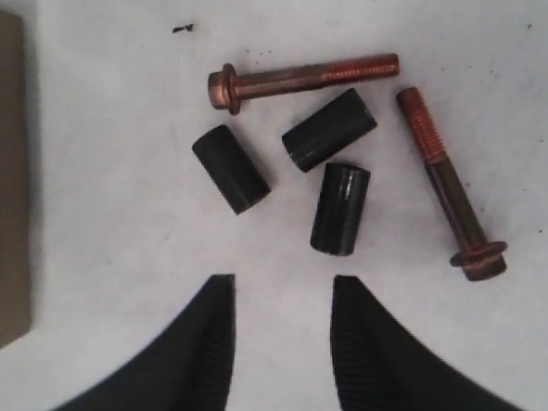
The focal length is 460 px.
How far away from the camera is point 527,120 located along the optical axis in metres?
0.159

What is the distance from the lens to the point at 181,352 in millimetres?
81

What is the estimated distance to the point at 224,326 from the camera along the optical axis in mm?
101

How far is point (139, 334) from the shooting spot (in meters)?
0.208

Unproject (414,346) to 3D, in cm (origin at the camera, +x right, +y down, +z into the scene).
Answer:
(2.5, 2.5, 8.4)

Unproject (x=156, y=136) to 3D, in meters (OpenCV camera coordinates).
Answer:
(-0.050, -0.029, 0.195)

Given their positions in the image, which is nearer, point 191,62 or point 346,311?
point 346,311

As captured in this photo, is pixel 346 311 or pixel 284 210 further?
pixel 284 210

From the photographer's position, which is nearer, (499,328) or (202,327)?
(202,327)

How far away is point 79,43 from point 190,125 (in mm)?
63

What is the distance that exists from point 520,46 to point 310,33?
0.244 ft

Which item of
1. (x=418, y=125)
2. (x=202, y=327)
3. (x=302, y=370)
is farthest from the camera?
(x=302, y=370)

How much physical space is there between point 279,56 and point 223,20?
0.028 metres

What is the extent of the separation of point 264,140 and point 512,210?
95 mm

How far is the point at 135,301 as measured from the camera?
0.206m

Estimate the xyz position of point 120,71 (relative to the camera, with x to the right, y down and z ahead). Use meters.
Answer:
(-0.066, -0.057, 0.196)

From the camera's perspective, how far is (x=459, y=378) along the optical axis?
0.073m

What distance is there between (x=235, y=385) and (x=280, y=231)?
0.070 m

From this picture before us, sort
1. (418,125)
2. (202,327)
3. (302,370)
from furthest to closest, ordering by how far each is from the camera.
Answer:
(302,370) → (418,125) → (202,327)

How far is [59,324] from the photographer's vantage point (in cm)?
21.7

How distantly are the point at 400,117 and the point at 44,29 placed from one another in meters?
0.158

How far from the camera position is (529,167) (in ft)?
0.527

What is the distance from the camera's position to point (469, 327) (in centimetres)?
17.2
